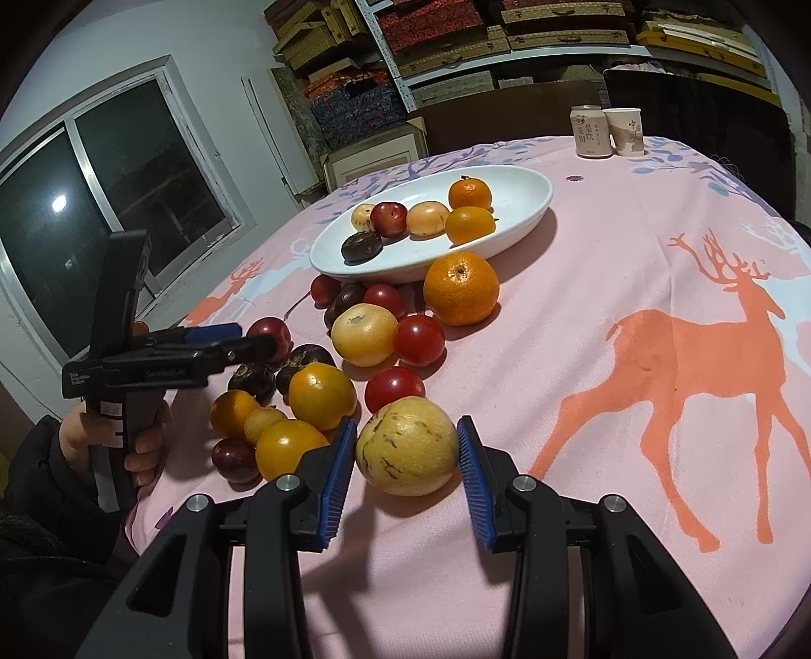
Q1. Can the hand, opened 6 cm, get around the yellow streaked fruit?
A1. yes

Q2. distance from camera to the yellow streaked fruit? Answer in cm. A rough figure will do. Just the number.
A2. 10

